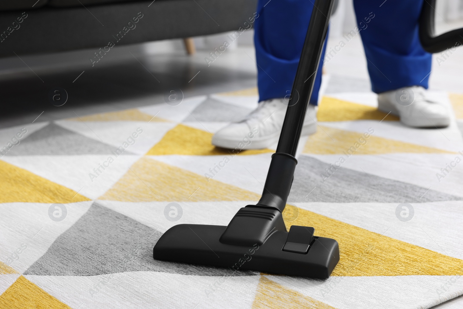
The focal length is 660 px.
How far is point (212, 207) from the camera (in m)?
1.154
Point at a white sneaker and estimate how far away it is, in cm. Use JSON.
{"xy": [261, 127], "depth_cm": 145.9}
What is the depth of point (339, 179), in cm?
125.8
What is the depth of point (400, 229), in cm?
106.8
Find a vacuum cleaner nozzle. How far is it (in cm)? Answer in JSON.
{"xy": [251, 245], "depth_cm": 96.2}
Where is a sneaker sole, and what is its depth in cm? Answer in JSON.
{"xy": [261, 141], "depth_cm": 144.7}
